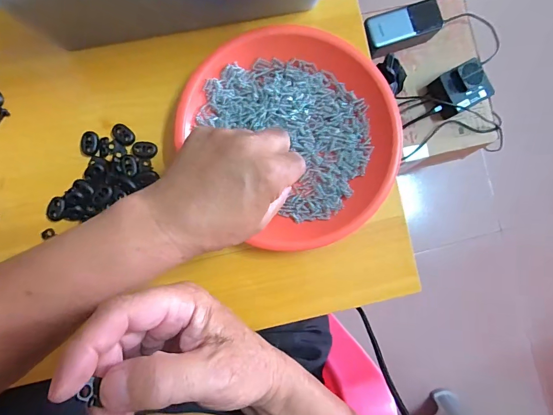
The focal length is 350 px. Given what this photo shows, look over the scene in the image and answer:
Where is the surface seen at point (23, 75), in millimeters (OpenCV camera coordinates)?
(-234, -122, 326)

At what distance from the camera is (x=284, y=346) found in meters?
0.40

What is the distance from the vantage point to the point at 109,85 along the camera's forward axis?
332 mm

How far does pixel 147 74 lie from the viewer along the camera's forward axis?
1.096 ft

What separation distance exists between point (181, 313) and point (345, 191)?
18.8 centimetres

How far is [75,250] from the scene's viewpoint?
8.82 inches

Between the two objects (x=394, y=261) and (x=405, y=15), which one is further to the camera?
(x=405, y=15)

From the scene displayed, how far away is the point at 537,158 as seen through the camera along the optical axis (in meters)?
1.68

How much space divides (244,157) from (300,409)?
7.00 inches

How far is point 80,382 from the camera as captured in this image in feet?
0.53

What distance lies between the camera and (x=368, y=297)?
1.112ft

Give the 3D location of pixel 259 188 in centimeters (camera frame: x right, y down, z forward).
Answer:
(-1.2, -1.3, 23.9)

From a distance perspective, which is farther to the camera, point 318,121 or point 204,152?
point 318,121

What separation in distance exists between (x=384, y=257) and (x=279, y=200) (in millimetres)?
123

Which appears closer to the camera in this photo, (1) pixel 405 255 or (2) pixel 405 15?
(1) pixel 405 255

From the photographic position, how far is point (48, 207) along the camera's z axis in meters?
0.32

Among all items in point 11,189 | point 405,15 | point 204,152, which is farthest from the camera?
point 405,15

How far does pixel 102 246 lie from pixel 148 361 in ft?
0.28

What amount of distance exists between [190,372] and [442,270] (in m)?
0.83

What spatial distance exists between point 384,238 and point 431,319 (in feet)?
2.21

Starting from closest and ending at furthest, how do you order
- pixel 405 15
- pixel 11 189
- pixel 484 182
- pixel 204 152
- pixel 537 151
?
1. pixel 204 152
2. pixel 11 189
3. pixel 405 15
4. pixel 484 182
5. pixel 537 151

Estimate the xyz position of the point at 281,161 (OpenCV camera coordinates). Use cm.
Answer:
(0.4, -3.3, 25.0)

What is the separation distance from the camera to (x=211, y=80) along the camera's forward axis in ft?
1.02
